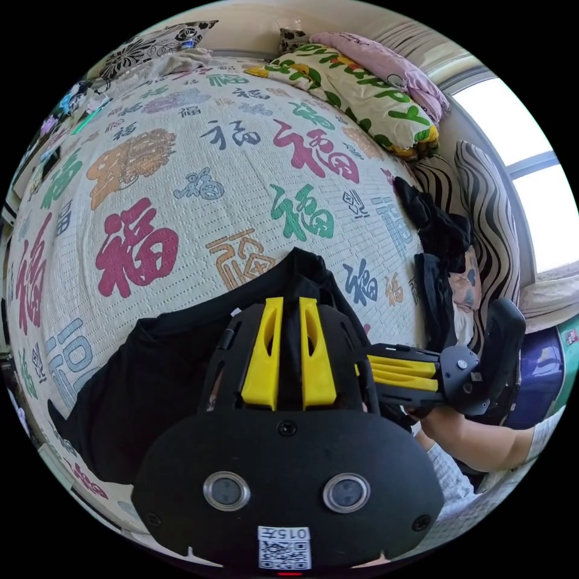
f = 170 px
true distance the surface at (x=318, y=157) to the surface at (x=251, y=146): 0.154 meters.
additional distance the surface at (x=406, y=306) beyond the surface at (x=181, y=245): 0.163 meters.
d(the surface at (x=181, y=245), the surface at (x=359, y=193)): 0.378 meters.
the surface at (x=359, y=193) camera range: 0.339 meters.
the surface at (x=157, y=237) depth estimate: 0.178 meters.
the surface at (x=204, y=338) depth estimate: 0.181 meters.
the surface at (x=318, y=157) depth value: 0.311 meters.
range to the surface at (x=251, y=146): 0.251 meters.
